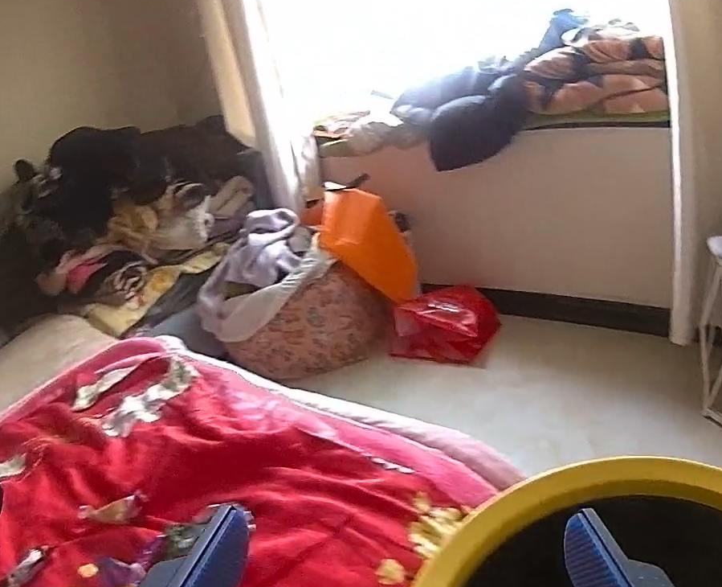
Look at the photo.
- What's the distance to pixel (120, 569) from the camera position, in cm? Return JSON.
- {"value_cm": 29.3}
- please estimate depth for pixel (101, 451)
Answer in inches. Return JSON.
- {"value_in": 19.8}
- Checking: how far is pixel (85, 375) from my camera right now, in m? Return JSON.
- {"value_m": 0.761}
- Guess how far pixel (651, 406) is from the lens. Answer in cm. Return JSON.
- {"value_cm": 104.8}
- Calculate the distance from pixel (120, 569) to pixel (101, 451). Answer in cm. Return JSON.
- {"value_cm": 24.5}
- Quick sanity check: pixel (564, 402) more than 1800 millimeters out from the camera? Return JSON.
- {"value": false}
